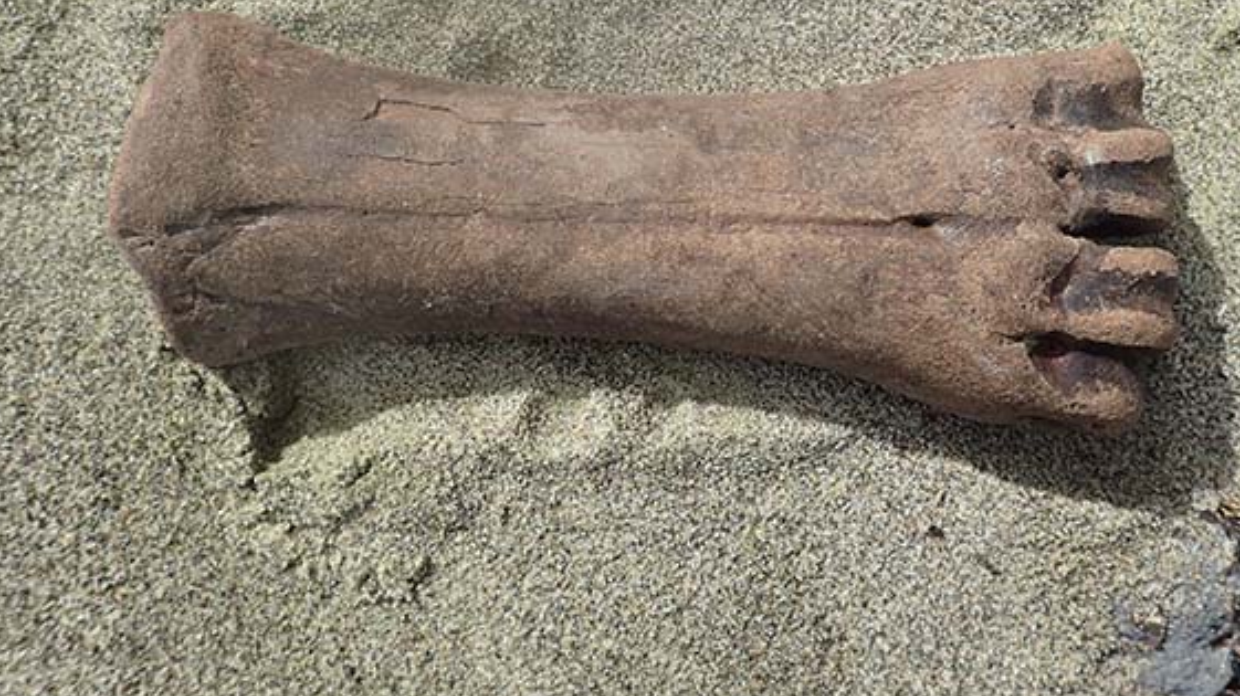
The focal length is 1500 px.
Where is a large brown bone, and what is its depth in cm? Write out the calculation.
Position in the image: (659, 217)
Endpoints: (111, 191), (1172, 261)
Span in the image = sqrt((1172 - 111)^2 + (261 - 191)^2) = 1063 px
True span ≈ 20.4 cm
Distance = focal length * true span / span in the image = 1500 * 20.4 / 1063 = 28.8 cm
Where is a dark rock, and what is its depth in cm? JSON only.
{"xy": [1199, 641], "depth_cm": 30.3}
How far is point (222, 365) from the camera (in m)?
0.30
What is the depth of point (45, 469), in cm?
30.1
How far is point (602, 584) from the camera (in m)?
0.31
